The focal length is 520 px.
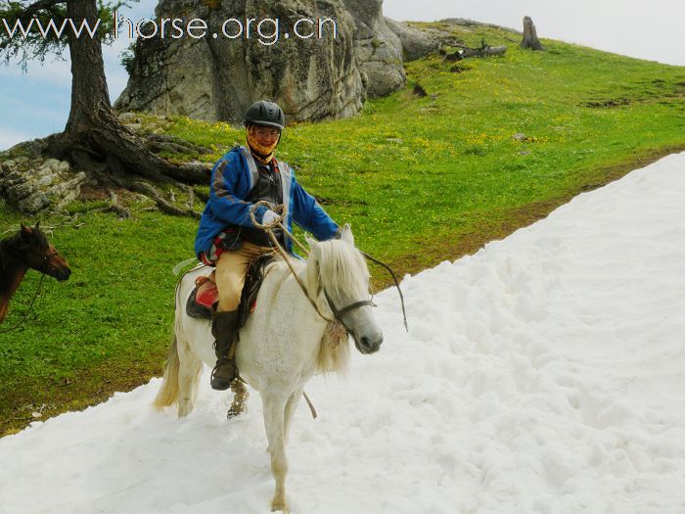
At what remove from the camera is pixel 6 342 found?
9.59m

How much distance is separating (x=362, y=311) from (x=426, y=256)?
9583 millimetres

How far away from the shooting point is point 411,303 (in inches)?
390

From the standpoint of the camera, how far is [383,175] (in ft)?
72.0

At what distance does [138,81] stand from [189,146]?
17703mm

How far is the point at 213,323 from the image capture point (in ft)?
17.7

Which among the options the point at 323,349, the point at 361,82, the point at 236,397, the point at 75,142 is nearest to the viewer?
the point at 323,349

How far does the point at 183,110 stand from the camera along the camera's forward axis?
34062mm

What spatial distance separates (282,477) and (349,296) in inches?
83.3

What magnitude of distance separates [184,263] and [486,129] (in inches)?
1041

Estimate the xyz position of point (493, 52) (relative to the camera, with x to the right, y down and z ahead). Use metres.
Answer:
(15.42, -20.85, 52.94)

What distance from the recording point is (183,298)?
6480mm

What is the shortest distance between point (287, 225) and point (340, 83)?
113ft

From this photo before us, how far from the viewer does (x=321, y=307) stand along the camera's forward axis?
476 cm

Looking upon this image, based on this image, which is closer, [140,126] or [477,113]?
[140,126]

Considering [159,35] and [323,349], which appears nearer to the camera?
[323,349]

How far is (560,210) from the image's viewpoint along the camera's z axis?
15.1m

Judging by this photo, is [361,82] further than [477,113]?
Yes

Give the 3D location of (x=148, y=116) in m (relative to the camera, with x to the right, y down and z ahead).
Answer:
(-9.55, -6.88, 25.52)

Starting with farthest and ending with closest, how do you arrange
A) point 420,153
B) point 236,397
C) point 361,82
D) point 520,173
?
1. point 361,82
2. point 420,153
3. point 520,173
4. point 236,397

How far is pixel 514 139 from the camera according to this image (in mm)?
27391

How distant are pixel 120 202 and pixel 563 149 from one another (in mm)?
19610

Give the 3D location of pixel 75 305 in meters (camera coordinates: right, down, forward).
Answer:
(-5.64, 1.04, 10.98)
